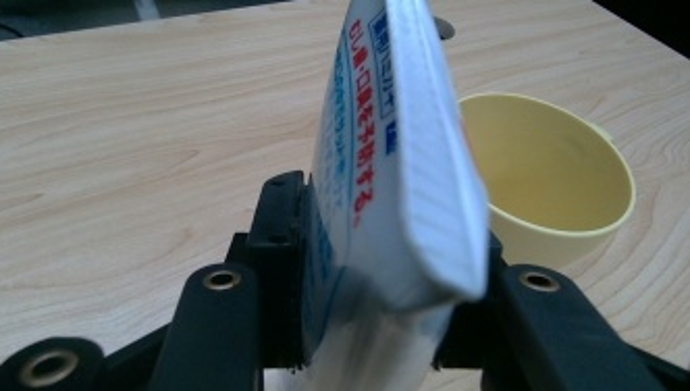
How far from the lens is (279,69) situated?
1.233 feet

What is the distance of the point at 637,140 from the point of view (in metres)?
0.396

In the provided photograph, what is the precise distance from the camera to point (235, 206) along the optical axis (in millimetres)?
279

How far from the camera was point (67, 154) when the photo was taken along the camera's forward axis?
0.280 m

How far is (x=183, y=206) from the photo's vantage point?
0.891ft

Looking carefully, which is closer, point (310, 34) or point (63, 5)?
point (310, 34)

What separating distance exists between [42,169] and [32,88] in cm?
8.6

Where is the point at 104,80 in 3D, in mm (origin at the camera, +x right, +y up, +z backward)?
(-185, 89, -331)

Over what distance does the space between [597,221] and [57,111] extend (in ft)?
1.105

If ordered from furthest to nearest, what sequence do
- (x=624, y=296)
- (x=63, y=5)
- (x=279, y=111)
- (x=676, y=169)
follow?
1. (x=63, y=5)
2. (x=676, y=169)
3. (x=279, y=111)
4. (x=624, y=296)

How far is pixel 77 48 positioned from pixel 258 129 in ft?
0.567

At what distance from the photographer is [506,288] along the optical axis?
75mm

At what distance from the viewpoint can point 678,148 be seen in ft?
1.307

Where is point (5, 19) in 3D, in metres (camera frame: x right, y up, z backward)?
(-1.091, 0.564, -1.343)

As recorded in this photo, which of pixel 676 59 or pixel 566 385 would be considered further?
pixel 676 59

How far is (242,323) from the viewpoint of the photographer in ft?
0.207

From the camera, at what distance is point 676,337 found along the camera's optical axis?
275 millimetres

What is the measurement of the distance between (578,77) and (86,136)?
435 mm

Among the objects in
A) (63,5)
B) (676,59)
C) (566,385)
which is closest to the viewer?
(566,385)

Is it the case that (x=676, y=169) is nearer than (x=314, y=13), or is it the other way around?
(x=676, y=169)

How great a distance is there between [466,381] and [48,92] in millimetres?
335

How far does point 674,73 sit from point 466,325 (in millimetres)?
532

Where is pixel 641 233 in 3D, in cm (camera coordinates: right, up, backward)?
(20.2, -2.6, -32.4)
